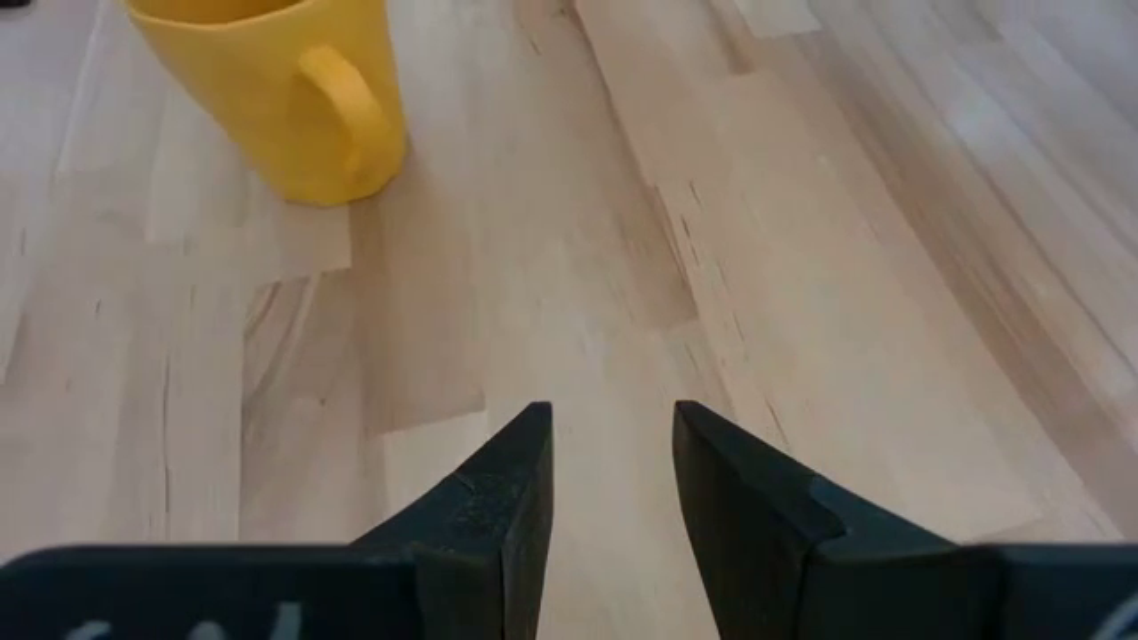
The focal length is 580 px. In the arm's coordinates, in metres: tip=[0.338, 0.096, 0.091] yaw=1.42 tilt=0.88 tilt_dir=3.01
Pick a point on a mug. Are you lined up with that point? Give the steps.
Mug: at (281, 63)
Spot straight below the gripper: (600, 526)
Gap right in the picture ≈ -0.110 m
Gap up in the picture ≈ 0.141 m
Picture right, in the arm's axes = (cos(yaw), sin(yaw)) = (cos(1.42), sin(1.42)) = (0.150, 0.989)
Picture up, in the arm's axes = (-sin(yaw), cos(yaw)) = (-0.989, 0.150)
Move = gap right × picture right + gap up × picture up = -0.110 × (0.150, 0.989) + 0.141 × (-0.989, 0.150) = (-0.156, -0.088) m
Target = tip + move = (0.338, 0.096) + (-0.156, -0.088) = (0.182, 0.008) m
Length of the move = √((-0.156)² + (-0.088)²) = 0.179 m
Lined up (within 0.02 m)? 0.179 ≥ 0.02, so no
